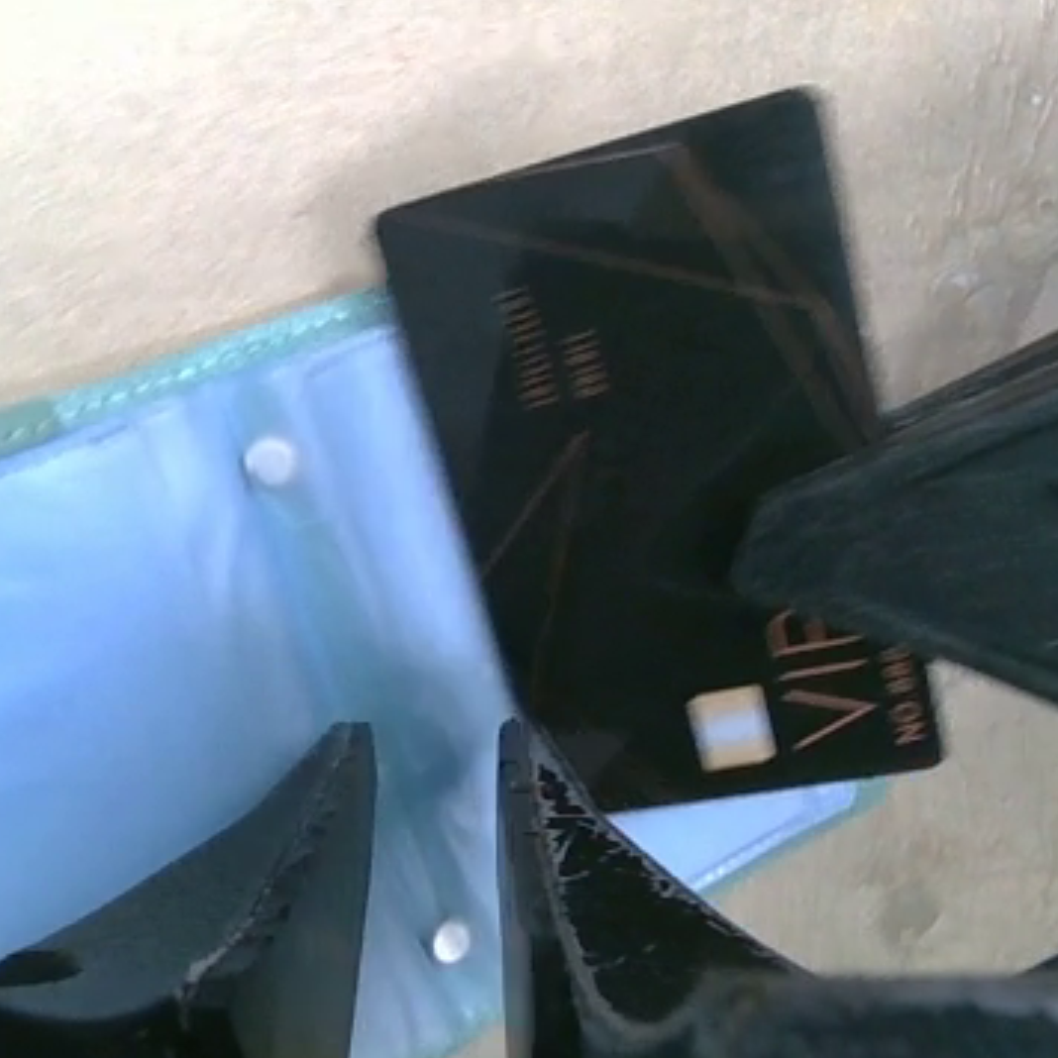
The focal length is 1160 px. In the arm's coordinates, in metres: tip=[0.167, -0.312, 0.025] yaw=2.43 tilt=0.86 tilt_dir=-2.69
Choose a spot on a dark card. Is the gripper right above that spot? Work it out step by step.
Dark card: at (637, 352)
Spot straight below the gripper: (404, 732)
Offset right in the image ≈ 0.022 m
Offset up in the image ≈ 0.051 m
Image right, in the arm's axes = (cos(yaw), sin(yaw)) = (cos(2.43), sin(2.43)) = (-0.757, 0.653)
Image up, in the arm's axes = (-sin(yaw), cos(yaw)) = (-0.653, -0.757)
Move = offset right × image right + offset up × image up = 0.022 × (-0.757, 0.653) + 0.051 × (-0.653, -0.757) = (-0.050, -0.024) m
Goal = tip + move = (0.167, -0.312) + (-0.050, -0.024) = (0.117, -0.336) m
Distance to move = √((-0.050)² + (-0.024)²) = 0.055 m
Lined up (within 0.02 m)? 0.055 ≥ 0.02, so no
